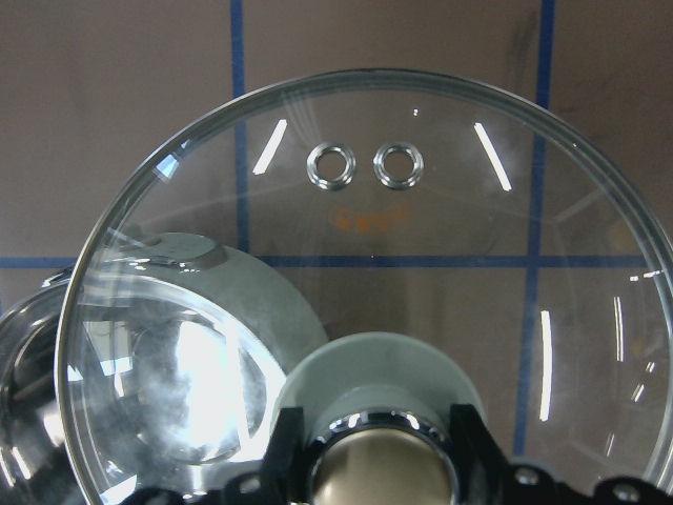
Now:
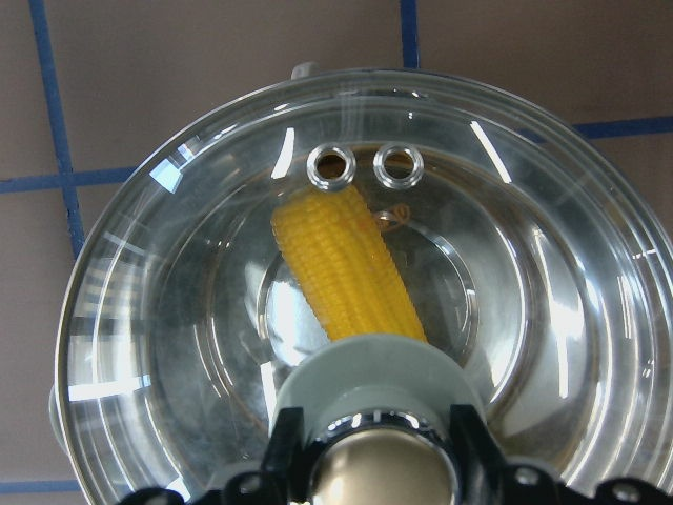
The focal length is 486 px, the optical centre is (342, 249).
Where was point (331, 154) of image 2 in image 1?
moved
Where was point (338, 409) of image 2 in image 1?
moved
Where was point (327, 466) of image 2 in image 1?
moved
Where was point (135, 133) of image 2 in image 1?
[62, 236]
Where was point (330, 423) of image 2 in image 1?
moved
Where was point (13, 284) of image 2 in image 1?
out of view
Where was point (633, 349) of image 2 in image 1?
hidden
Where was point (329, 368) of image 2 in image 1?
moved
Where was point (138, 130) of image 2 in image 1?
[65, 234]
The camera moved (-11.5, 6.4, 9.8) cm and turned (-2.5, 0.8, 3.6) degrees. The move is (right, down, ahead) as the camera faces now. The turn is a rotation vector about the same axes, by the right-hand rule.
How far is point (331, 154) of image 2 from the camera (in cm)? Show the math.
Match in image 1: it moved, so can't triangulate
Depth ≈ 20.4 cm
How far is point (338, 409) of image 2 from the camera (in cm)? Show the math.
Match in image 1: it moved, so can't triangulate
Depth ≈ 13.8 cm
